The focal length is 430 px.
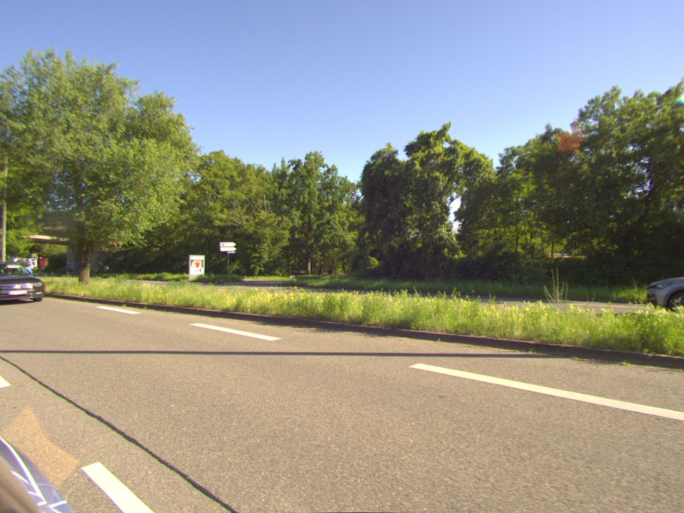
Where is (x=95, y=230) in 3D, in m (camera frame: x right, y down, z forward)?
(-11.28, -1.18, 20.15)

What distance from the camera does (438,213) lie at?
3081 centimetres

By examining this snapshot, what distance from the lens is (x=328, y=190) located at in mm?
51994

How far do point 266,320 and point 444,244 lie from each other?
911 inches

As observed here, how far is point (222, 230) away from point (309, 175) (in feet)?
45.6

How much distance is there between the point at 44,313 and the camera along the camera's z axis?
1319 cm

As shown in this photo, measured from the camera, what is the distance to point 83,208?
18090 mm

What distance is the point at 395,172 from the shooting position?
34.1 meters

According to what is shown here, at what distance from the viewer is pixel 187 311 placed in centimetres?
1206

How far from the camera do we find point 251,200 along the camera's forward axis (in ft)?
168

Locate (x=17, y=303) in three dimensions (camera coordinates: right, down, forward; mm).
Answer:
(-12354, 1733, 16858)

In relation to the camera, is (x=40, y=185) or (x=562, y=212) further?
(x=562, y=212)

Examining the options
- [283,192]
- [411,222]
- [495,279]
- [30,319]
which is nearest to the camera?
[30,319]

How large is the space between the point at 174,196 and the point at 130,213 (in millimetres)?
2725

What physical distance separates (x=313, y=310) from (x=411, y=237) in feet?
74.5

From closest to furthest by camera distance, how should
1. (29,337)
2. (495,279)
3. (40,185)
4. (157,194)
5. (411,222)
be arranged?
(29,337) → (40,185) → (157,194) → (495,279) → (411,222)

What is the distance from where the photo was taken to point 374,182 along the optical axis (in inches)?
1294

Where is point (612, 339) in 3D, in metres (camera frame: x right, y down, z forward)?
(4.11, 1.22, 6.29)

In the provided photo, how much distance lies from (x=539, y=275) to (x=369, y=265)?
1503 cm

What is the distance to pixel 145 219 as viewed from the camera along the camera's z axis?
58.4ft

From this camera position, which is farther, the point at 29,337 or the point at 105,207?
the point at 105,207

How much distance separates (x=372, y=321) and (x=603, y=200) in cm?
1759
